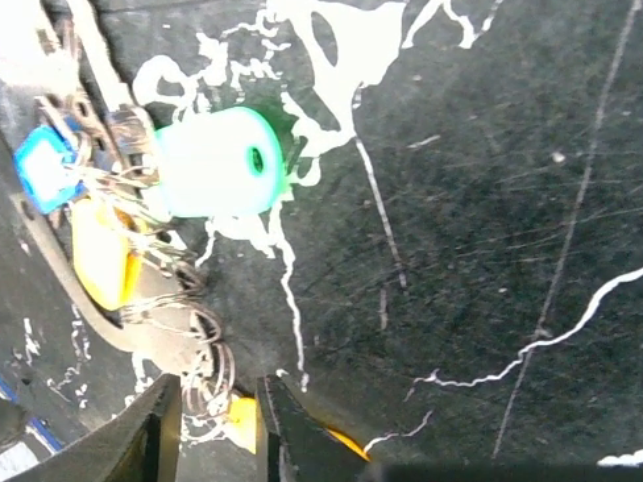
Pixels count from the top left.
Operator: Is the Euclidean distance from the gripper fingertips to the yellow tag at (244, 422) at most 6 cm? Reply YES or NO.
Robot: YES
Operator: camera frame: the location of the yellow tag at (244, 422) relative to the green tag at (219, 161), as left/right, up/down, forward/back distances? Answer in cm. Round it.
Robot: Right by 1 cm / down by 7 cm / forward by 6 cm
